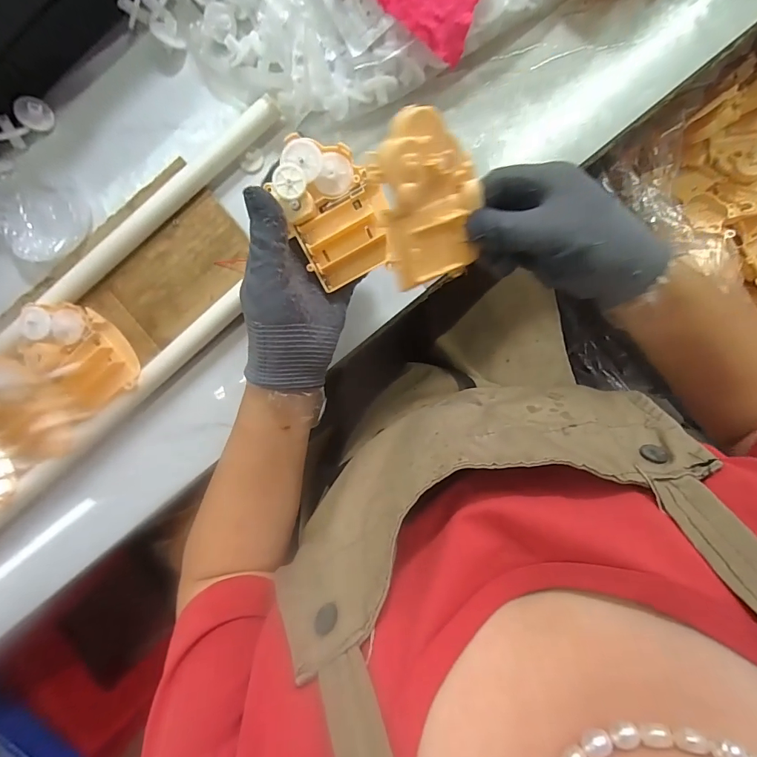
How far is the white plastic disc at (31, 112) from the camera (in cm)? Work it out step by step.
Opposite edges: (13, 114), (54, 114)
Actual size ≈ 3.6 cm
Size in the image = 54 - 13 = 41 px
Focal length ≈ 410 px
Distance = focal length * actual size / size in the image = 410 * 3.6 / 41 = 36.0 cm
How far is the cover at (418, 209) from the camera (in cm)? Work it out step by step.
Opposite edges: (408, 106), (446, 274)
Actual size ≈ 10.4 cm
Size in the image = sqrt((446 - 408)^2 + (274 - 106)^2) = 172 px
Distance = focal length * actual size / size in the image = 410 * 10.4 / 172 = 24.8 cm
